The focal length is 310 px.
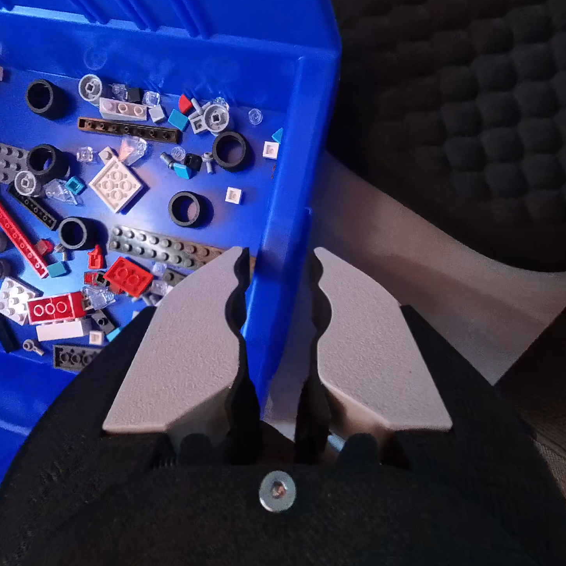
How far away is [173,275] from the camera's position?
0.614 ft

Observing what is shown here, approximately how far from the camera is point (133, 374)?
7.3cm

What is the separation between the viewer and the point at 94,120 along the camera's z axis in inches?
7.25

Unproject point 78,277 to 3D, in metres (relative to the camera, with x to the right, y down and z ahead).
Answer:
(-0.130, -0.003, 0.199)

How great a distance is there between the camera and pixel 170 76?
15.8 centimetres

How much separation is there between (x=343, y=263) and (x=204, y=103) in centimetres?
13.1

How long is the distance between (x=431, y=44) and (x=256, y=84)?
82mm

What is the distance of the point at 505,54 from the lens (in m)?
0.14

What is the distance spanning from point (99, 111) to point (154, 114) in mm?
38

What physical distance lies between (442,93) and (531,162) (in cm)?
5.1

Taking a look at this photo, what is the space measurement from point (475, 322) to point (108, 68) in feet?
0.78

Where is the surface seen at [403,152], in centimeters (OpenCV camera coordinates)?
(5.8, -6.3, 14.9)

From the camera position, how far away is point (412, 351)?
7.9cm

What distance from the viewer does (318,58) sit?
12.1 cm

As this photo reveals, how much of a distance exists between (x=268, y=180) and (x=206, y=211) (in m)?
0.04

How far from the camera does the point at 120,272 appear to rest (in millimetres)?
188

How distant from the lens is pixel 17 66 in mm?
185

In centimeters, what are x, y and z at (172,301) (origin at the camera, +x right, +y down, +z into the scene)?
(-3.4, 0.6, 9.6)
